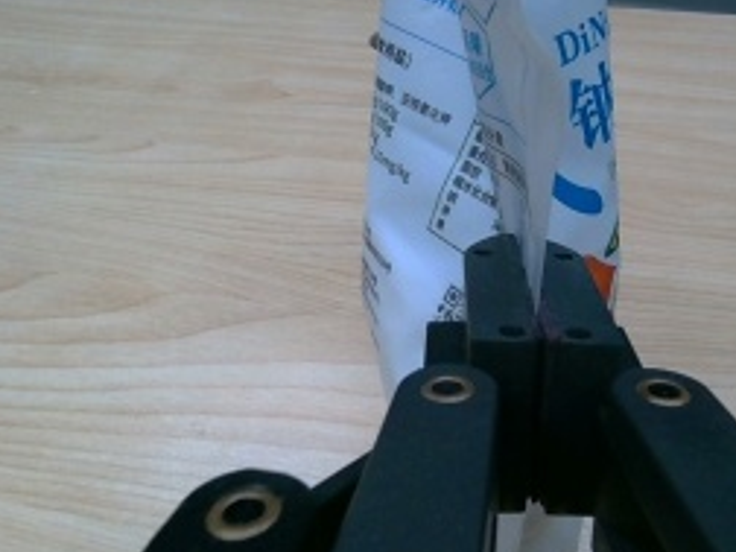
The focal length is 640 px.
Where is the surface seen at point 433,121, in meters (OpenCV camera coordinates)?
(0.013, -0.030, 0.123)

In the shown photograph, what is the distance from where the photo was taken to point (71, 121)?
35.9 cm

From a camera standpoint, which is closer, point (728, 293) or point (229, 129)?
point (728, 293)

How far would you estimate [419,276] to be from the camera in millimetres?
132

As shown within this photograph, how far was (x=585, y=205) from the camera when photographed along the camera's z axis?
0.117m

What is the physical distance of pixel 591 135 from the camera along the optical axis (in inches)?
4.38

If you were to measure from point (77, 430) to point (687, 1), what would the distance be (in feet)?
5.115

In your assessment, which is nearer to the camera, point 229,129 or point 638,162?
point 638,162

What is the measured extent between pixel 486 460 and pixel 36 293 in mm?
235

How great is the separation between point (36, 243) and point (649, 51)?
13.31 inches

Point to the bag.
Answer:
(492, 106)

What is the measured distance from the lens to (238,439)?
0.637 feet

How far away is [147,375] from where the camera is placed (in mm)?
217

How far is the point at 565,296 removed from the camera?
8.9cm

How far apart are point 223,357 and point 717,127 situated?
0.253m

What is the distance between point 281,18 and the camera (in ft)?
1.472

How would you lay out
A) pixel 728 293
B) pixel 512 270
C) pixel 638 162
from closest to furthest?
pixel 512 270 → pixel 728 293 → pixel 638 162

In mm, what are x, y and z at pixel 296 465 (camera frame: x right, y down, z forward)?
(-19, 54, 185)
